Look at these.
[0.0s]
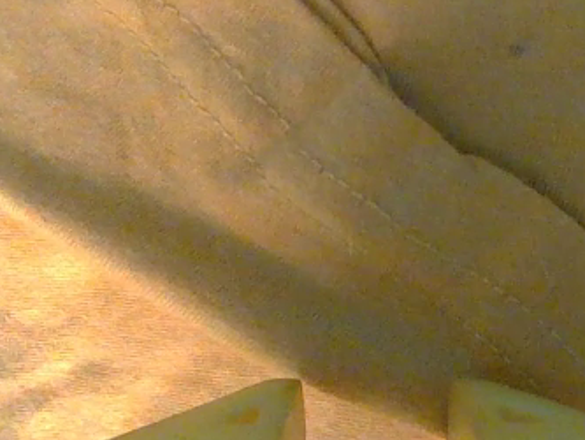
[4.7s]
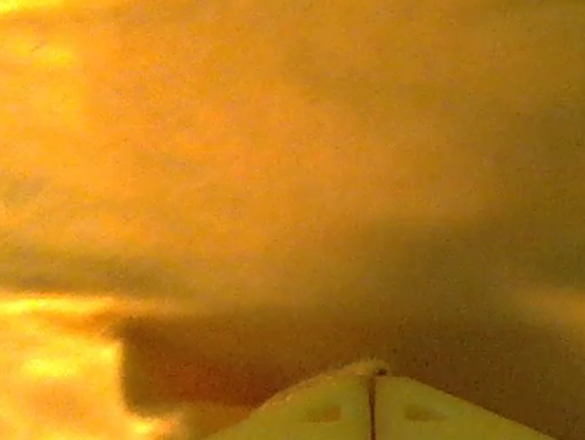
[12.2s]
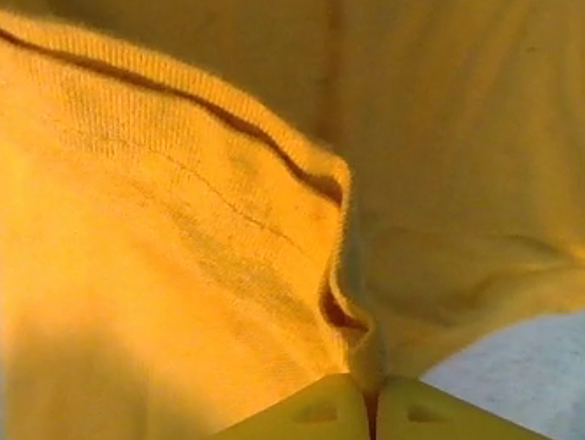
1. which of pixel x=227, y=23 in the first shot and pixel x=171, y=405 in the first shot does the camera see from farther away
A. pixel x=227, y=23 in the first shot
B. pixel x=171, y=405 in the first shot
B. pixel x=171, y=405 in the first shot
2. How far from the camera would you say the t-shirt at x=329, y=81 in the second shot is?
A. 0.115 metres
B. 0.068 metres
A. 0.115 metres
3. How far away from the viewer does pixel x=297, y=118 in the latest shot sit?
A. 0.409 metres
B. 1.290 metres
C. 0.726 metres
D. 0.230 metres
D. 0.230 metres
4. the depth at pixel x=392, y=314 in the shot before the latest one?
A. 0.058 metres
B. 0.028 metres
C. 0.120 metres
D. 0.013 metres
C. 0.120 metres
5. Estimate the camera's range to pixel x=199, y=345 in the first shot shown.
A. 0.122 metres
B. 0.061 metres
A. 0.122 metres
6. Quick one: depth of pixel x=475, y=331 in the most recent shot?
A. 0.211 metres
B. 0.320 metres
B. 0.320 metres
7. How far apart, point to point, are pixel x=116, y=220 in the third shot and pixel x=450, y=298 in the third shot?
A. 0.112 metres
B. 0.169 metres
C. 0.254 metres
B. 0.169 metres
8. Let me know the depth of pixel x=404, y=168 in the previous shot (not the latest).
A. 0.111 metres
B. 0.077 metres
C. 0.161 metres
A. 0.111 metres
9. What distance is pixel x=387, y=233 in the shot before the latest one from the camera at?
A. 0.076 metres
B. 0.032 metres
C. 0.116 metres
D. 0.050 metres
C. 0.116 metres
